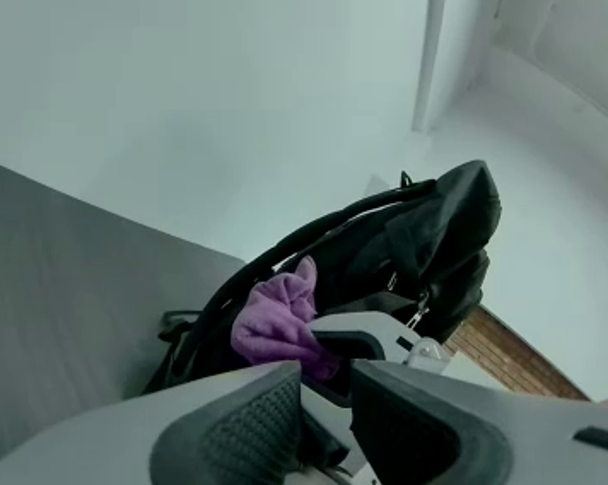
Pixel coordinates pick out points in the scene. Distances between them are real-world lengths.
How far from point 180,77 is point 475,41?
197.0 centimetres

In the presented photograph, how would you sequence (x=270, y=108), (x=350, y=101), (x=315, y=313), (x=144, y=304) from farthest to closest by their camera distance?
1. (x=350, y=101)
2. (x=270, y=108)
3. (x=144, y=304)
4. (x=315, y=313)

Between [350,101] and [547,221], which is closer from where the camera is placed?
[350,101]

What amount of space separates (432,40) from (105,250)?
4.946ft

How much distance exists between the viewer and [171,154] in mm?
554

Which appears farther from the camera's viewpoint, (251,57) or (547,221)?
(547,221)

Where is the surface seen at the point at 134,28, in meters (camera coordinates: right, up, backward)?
(-0.293, 0.357, -0.314)

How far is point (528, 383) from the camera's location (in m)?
1.355

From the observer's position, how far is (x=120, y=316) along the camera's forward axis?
30.5 centimetres

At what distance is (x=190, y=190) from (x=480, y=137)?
2.154 m

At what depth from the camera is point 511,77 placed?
5.064 feet

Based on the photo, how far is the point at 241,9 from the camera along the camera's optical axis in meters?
0.419

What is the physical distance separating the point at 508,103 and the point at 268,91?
2.327 meters

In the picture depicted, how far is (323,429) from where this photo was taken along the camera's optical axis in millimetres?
163

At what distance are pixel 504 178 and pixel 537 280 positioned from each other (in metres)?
0.805

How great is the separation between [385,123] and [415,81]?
31.9 centimetres

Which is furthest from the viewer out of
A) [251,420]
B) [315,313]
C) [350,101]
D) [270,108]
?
[350,101]

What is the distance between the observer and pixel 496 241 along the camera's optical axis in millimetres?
1555

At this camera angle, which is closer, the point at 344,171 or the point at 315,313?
the point at 315,313

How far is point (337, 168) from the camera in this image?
1.220m

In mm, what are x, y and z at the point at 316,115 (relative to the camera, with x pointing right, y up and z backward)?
(41, 448, -848)

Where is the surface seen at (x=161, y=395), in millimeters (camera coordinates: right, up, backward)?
(-47, -50, -72)

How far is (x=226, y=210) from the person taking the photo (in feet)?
2.728
